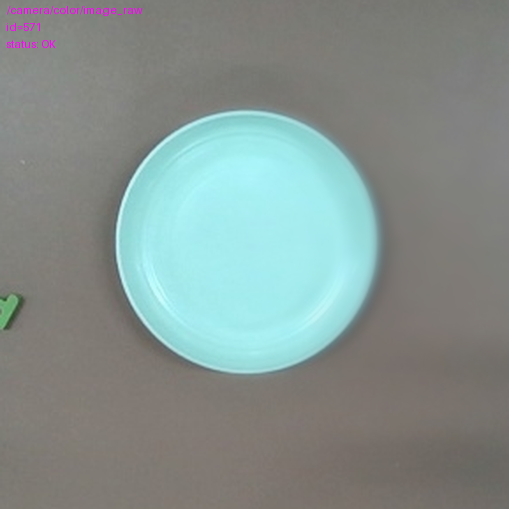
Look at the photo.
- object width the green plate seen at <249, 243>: 0.20 m
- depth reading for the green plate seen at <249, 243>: 0.54 m
